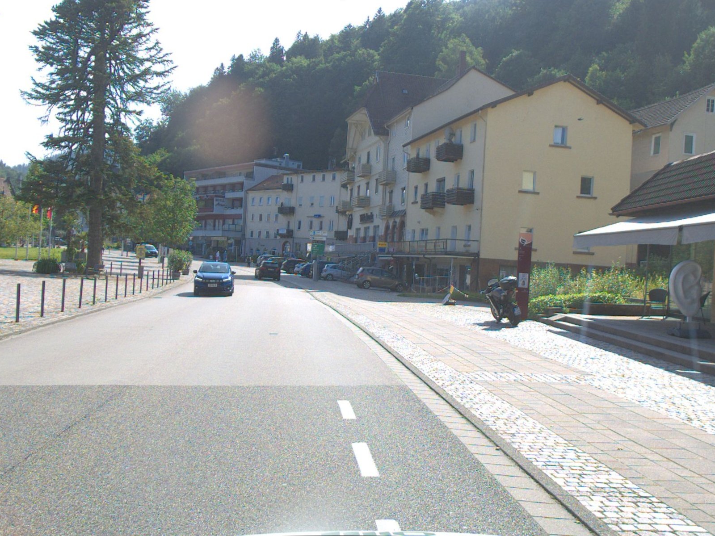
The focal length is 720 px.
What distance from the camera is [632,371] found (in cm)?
1183

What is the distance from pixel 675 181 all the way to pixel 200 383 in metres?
16.0

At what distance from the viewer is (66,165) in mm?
41905

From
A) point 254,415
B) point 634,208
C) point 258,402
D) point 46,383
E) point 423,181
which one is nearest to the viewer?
point 254,415

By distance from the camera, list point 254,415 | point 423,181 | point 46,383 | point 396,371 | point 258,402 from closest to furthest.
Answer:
point 254,415, point 258,402, point 46,383, point 396,371, point 423,181

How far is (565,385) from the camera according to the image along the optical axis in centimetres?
1007

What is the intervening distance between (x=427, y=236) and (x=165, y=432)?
53.6 m

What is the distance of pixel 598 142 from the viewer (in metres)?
51.1

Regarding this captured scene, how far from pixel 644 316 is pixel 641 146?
4137cm

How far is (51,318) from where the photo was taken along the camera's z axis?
18.5 meters

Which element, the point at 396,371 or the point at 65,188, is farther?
the point at 65,188

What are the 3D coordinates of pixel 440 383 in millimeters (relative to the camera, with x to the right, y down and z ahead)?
(1123, 1488, 9794)

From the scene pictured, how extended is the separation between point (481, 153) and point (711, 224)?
3642 centimetres

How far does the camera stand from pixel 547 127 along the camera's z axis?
5017cm

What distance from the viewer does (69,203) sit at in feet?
131

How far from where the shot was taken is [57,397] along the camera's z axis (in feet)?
27.0

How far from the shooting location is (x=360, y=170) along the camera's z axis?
256 ft

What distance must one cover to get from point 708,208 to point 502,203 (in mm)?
31542

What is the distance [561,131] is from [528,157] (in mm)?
3377

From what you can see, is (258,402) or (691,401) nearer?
(258,402)

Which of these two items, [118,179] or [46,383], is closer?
[46,383]

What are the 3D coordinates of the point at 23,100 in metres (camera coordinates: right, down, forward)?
(-19.79, -9.50, 42.31)

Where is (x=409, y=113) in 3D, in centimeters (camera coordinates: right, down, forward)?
(480, -1369, 6716)
